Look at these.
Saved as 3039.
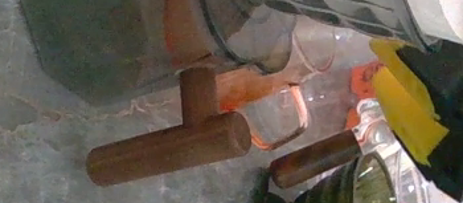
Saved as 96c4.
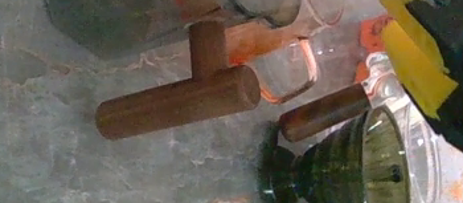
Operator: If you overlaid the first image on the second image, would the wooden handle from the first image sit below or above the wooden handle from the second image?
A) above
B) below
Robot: B
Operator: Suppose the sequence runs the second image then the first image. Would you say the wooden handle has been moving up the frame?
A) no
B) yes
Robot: A
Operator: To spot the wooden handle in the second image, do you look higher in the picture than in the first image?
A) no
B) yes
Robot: B
